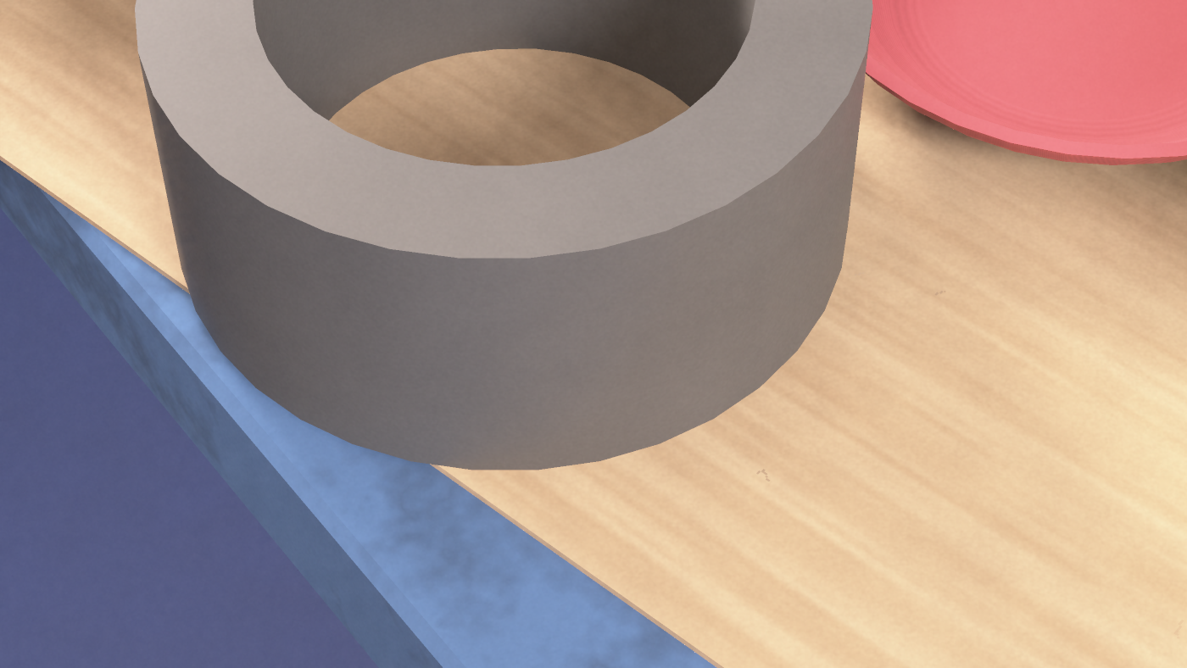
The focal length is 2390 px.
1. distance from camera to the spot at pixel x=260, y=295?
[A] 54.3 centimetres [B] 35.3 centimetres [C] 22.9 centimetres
[B] 35.3 centimetres
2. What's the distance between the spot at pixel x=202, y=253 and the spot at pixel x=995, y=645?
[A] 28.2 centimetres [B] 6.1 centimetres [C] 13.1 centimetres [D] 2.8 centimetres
[C] 13.1 centimetres
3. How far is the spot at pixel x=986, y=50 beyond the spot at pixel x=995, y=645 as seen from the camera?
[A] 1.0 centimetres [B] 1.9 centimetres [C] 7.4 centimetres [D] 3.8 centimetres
[C] 7.4 centimetres
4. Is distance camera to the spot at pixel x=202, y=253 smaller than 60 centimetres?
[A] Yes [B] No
[A] Yes
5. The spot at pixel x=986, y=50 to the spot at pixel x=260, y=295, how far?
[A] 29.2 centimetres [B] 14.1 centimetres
[B] 14.1 centimetres
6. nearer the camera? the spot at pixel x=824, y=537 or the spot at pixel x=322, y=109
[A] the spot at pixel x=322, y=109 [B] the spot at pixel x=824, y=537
[B] the spot at pixel x=824, y=537
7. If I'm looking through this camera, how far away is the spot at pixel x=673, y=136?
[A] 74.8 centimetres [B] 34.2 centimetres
[B] 34.2 centimetres
